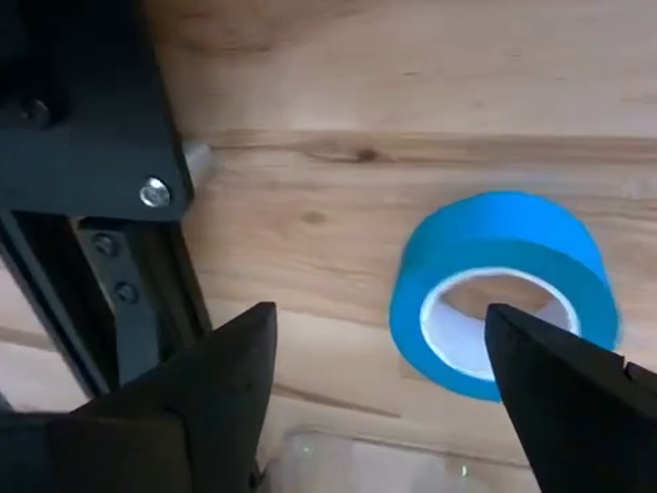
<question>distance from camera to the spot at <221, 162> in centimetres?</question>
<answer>15.1 centimeters</answer>
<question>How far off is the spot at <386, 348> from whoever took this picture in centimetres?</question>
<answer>17.9 centimeters</answer>
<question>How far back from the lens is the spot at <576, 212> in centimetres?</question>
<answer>12.4 centimeters</answer>
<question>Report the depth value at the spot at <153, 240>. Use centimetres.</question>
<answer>15.8 centimeters</answer>
